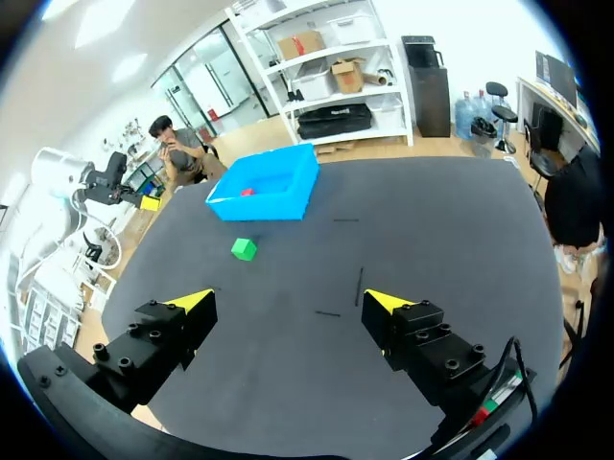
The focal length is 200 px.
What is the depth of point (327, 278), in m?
0.29
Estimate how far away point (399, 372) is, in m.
0.16
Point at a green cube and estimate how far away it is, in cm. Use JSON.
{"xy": [244, 249], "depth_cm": 35.5}
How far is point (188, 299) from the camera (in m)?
0.09
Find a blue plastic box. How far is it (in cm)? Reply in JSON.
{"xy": [282, 174], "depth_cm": 50.7}
